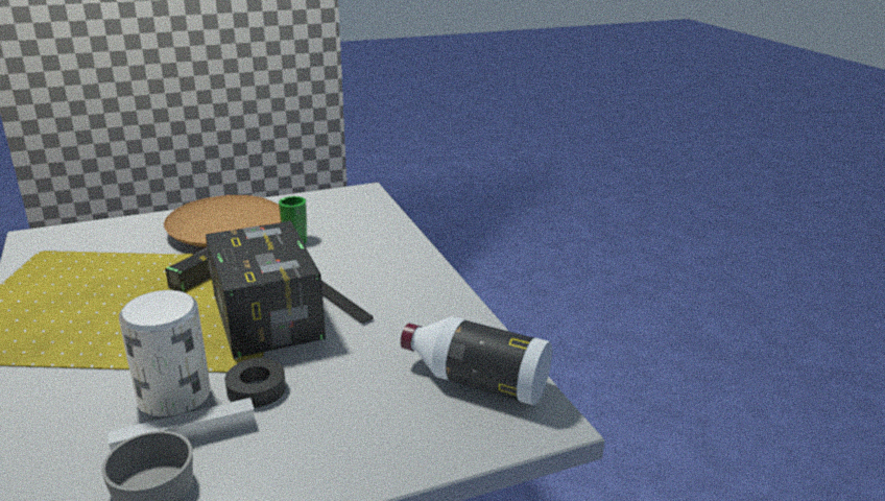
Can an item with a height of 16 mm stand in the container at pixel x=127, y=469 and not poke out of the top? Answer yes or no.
Yes.
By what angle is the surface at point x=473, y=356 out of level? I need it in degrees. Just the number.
57
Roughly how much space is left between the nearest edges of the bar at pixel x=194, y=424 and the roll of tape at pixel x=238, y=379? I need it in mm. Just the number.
11
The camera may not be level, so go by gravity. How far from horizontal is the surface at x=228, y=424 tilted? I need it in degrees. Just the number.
90
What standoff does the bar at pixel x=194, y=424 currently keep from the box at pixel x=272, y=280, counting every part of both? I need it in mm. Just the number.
103
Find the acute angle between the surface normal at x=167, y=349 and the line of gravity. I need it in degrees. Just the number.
90
